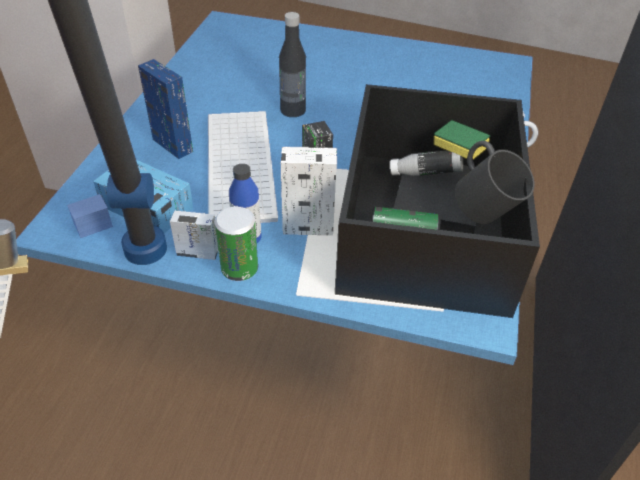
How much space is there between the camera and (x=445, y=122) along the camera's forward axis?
1.269 metres

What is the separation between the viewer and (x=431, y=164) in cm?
121.6

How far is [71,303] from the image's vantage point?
2.112m

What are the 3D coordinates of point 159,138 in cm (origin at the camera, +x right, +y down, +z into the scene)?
(-34.3, -21.7, 136.2)

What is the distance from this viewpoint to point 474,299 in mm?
1041

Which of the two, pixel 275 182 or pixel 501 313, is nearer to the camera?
pixel 501 313

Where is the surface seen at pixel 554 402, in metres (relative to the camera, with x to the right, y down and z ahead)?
(0.593, 0.411, 1.611)

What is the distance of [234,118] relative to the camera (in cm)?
143.0

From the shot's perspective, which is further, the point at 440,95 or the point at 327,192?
the point at 440,95

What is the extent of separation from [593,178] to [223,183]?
0.999 meters

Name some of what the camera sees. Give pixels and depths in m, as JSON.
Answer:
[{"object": "box", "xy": [166, 108], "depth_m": 1.267}, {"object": "bottle", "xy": [292, 70], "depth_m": 1.379}]

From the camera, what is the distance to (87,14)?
2.542 feet

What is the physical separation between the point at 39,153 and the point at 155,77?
4.479 feet

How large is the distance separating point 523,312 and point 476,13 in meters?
1.956

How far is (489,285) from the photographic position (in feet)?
3.322

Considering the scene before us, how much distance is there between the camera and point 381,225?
0.964 m

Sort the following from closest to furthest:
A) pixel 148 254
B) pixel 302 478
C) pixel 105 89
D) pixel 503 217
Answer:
1. pixel 105 89
2. pixel 148 254
3. pixel 503 217
4. pixel 302 478

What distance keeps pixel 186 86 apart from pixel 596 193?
1.057 m
